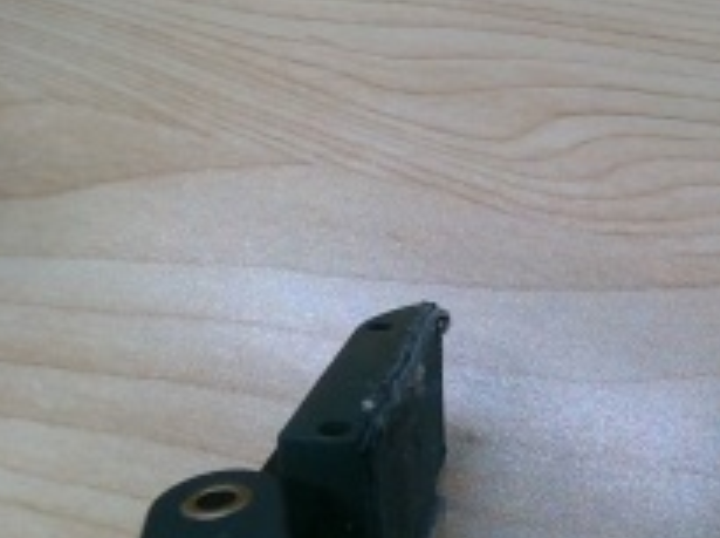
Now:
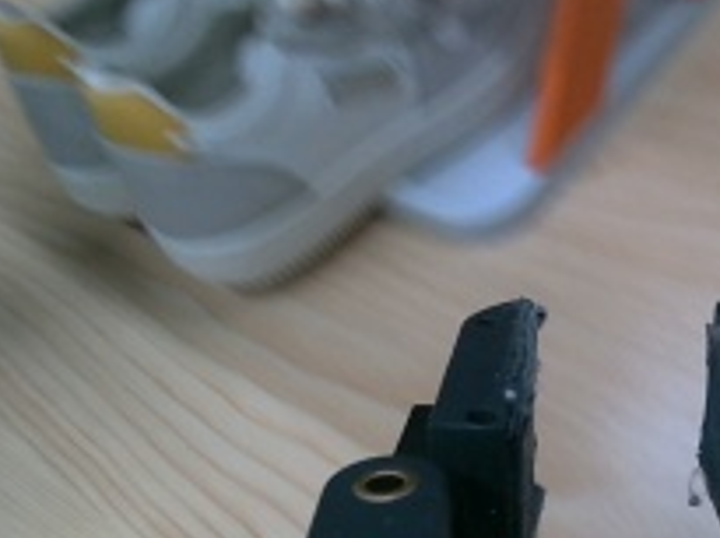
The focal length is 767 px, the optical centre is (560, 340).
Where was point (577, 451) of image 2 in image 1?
out of view
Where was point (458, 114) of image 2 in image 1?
out of view
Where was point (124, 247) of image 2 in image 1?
out of view
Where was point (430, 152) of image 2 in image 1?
out of view
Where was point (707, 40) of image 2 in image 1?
out of view
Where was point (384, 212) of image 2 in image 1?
out of view
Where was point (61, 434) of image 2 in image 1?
out of view
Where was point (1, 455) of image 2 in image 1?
out of view
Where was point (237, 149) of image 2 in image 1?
out of view
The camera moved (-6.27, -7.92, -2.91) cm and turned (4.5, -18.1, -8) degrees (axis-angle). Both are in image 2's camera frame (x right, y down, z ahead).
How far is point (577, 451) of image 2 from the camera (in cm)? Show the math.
In image 1: out of view, so can't triangulate
Depth by eye ~ 20.5 cm
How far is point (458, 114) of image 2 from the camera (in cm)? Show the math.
In image 1: out of view, so can't triangulate
Depth by eye ~ 26.5 cm
